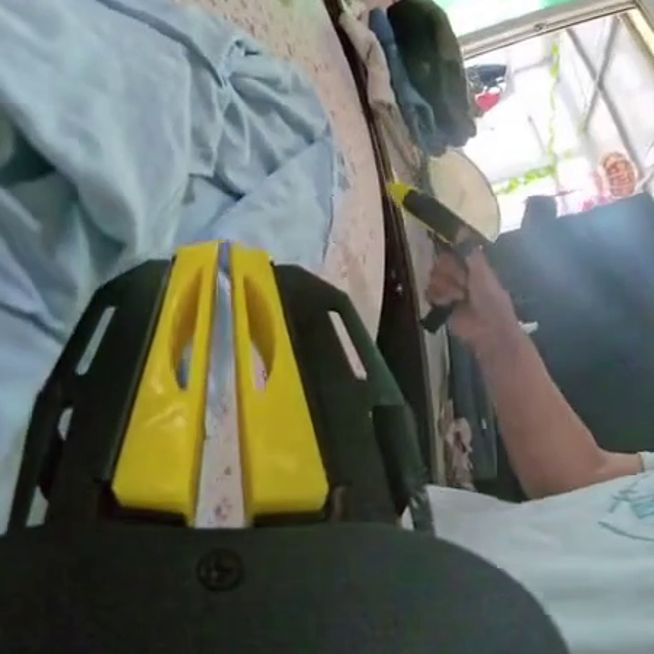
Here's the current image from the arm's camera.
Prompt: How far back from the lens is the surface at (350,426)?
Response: The surface at (350,426) sits 79 mm from the camera.

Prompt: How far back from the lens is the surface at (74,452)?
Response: The surface at (74,452) sits 62 mm from the camera.

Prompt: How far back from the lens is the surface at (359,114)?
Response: The surface at (359,114) sits 792 mm from the camera.

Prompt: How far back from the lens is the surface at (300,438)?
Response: The surface at (300,438) sits 75 mm from the camera.

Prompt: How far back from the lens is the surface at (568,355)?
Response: The surface at (568,355) sits 1017 mm from the camera.

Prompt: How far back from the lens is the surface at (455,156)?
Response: The surface at (455,156) sits 1209 mm from the camera.

